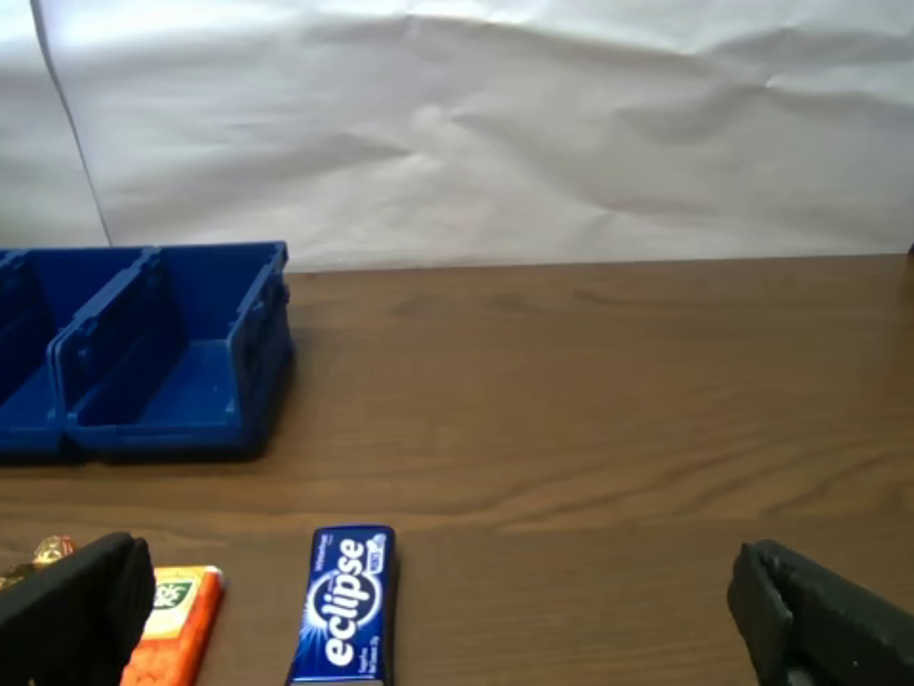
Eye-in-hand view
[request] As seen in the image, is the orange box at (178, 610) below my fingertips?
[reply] yes
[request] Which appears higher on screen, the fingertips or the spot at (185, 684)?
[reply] the fingertips
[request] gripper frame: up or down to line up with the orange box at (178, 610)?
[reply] down
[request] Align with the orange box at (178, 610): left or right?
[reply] left
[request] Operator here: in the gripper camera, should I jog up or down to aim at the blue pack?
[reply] down
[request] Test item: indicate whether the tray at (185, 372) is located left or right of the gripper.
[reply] left
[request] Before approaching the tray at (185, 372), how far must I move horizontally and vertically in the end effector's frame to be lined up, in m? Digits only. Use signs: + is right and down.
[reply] -0.199, 0.159
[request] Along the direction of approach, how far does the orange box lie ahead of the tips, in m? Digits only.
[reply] 0.107
